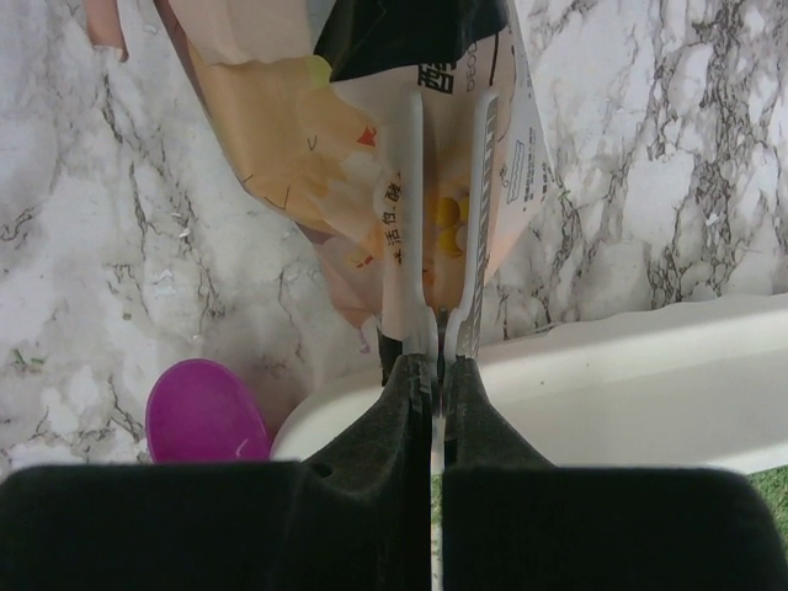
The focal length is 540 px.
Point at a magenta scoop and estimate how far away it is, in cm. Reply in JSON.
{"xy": [205, 425], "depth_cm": 25.0}
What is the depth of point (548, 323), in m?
0.324
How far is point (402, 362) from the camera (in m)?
0.133
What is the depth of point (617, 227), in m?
0.316
